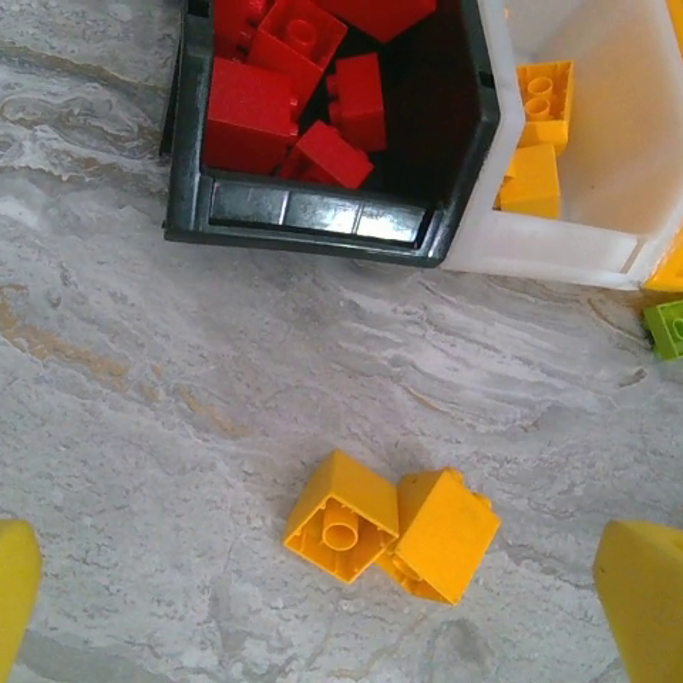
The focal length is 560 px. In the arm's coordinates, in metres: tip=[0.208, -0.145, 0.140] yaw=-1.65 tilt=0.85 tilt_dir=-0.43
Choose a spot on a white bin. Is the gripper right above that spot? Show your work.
White bin: pixel (558, 249)
Going straight down, the gripper lands at: (190, 545)
Offset right in the image ≈ 0.155 m
Offset up in the image ≈ 0.132 m
Image right, in the arm's axes = (cos(yaw), sin(yaw)) = (cos(-1.65), sin(-1.65)) = (-0.079, -0.997)
Image up, in the arm's axes = (-sin(yaw), cos(yaw)) = (0.997, -0.079)
Move = offset right × image right + offset up × image up = 0.155 × (-0.079, -0.997) + 0.132 × (0.997, -0.079) = (0.119, -0.165) m
New position = tip + move = (0.208, -0.145) + (0.119, -0.165) = (0.327, -0.310) m
Length of the move = √(0.119² + (-0.165)²) = 0.203 m
Lined up (within 0.02 m)? 0.203 ≥ 0.02, so no
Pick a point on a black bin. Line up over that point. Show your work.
Black bin: pixel (316, 214)
Going straight down, the gripper lands at: (190, 545)
Offset right in the image ≈ 0.033 m
Offset up in the image ≈ 0.123 m
Image right, in the arm's axes = (cos(yaw), sin(yaw)) = (cos(-1.65), sin(-1.65)) = (-0.079, -0.997)
Image up, in the arm's axes = (-sin(yaw), cos(yaw)) = (0.997, -0.079)
Move = offset right × image right + offset up × image up = 0.033 × (-0.079, -0.997) + 0.123 × (0.997, -0.079) = (0.120, -0.043) m
New position = tip + move = (0.208, -0.145) + (0.120, -0.043) = (0.328, -0.188) m
Length of the move = √(0.120² + (-0.043)²) = 0.127 m
Already lined up (within 0.02 m)? 0.127 ≥ 0.02, so no
